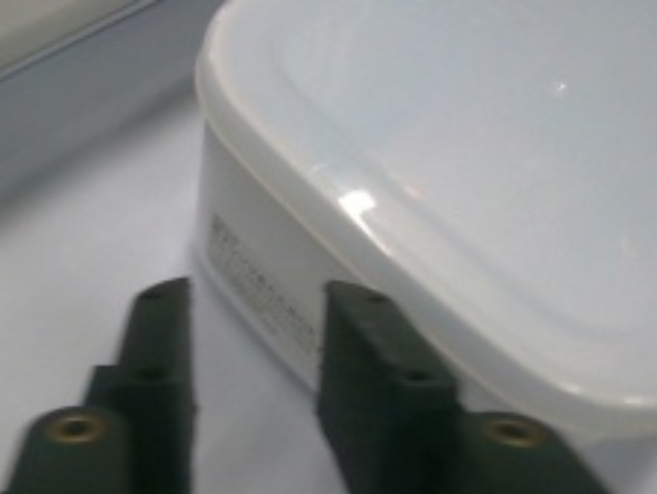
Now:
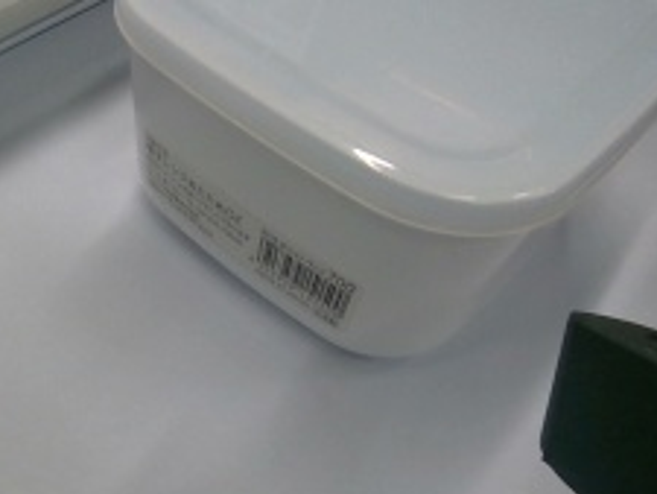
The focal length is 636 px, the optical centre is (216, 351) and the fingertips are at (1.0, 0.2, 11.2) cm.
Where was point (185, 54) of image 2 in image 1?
[280, 158]
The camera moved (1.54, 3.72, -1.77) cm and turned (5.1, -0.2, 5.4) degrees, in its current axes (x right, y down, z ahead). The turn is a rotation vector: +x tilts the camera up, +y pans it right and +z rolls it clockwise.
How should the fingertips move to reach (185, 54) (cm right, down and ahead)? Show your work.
In image 1: (280, 158)
Lens distortion: small
Corrected for the turn = (280, 158) rotated by (-5.1, 0.2, -5.4) degrees = (265, 213)
Parallax in y = 213 - 54 = 159 px
Pixels from centre = 213 - 351 = -138 px
Depth = (focal length * move down - pixels from centre * move ahead) / parallax = (636 * 3.72 - (-138) * (-1.77)) / 159 = (2365.92 - 244.26) / 159 = 2121.66 / 159 = 13.3 cm
Right of the camera = (x - centre x) * depth / focal length = (185 - 216) * 13.3 / 636 = -0.6 cm
Down from the camera = (y - centre y) * depth / focal length = (54 - 351) * 13.3 / 636 = -6.2 cm
Offset = (right, down, depth) - fingertips = (-0.6, -6.2, 13.3) - (1.0, 0.2, 11.2) = (-1.6, -6.4, 2.1) cm
If I closed now, would that point be between the fingertips? no
